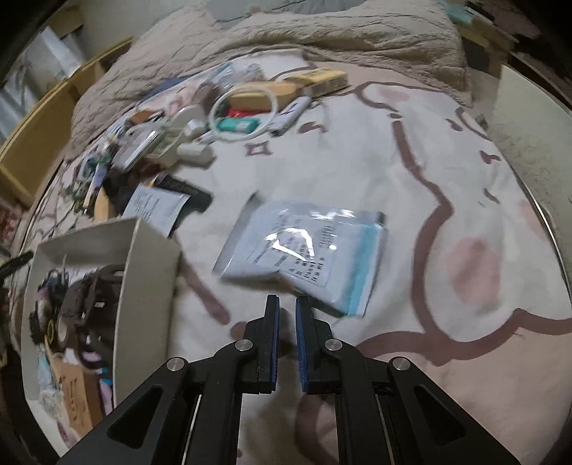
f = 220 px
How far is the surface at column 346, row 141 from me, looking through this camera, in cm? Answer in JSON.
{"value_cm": 18.1}
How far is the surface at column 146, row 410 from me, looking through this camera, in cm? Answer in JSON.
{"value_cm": 4.4}
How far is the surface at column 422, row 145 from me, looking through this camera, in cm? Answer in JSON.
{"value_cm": 15.8}
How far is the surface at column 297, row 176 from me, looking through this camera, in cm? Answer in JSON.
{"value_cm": 17.3}
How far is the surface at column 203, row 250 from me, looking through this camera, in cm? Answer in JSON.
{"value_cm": 15.7}
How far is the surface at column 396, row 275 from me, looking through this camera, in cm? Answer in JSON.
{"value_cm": 11.5}
